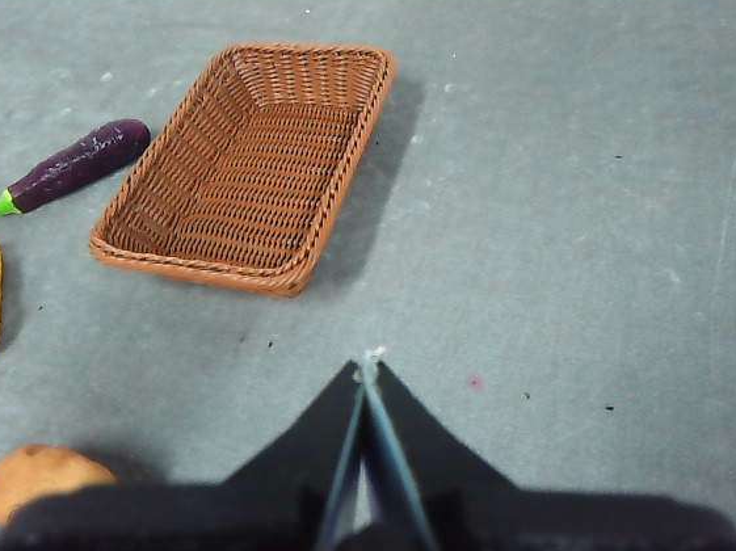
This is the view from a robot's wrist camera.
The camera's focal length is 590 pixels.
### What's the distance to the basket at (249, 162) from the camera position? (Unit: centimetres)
57.1 centimetres

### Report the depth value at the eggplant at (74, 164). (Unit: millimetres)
580 millimetres

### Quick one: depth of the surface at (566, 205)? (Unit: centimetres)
50.2 centimetres

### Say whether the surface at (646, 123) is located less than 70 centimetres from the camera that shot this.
Yes

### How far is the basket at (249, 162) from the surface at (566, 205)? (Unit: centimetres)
29.6 centimetres

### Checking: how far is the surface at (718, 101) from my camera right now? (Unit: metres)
0.548 metres

